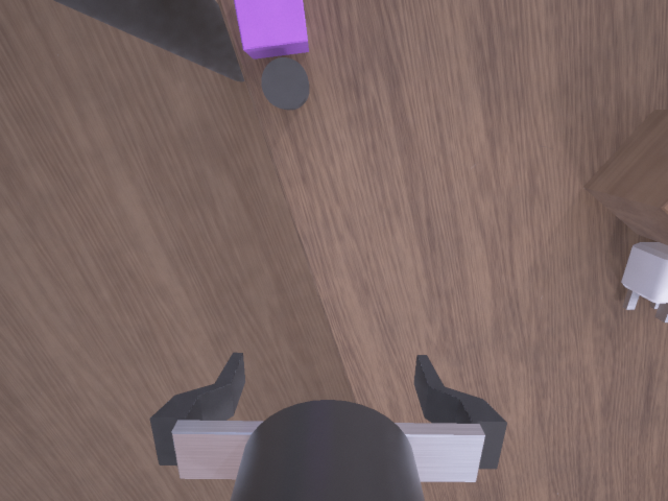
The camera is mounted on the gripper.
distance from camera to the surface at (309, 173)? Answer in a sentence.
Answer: It's 23.4 cm away.
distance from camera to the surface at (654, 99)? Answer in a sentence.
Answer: It's 22.7 cm away.
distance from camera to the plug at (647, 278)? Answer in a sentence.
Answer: It's 24.8 cm away.
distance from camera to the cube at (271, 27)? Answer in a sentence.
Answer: It's 17.5 cm away.
